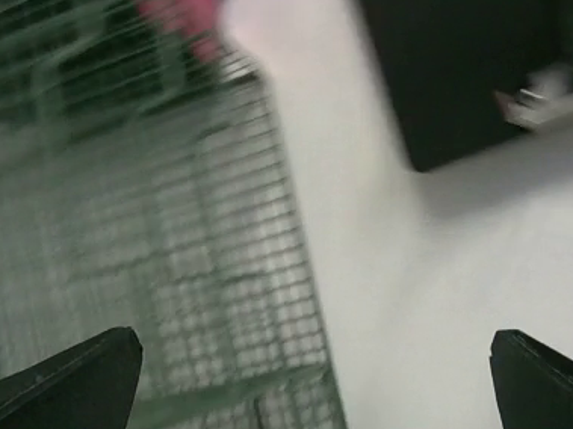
measured depth of the spot at column 489, row 186:
386 mm
camera depth of the spot at column 50, row 169:
513 mm
the spot at column 327, row 130 z-depth:
432 mm
foreground pick, the spot at column 516, row 207 vs the spot at column 207, row 242:
the spot at column 516, row 207
distance from the spot at column 516, row 207 to the spot at column 207, row 242:
225 mm
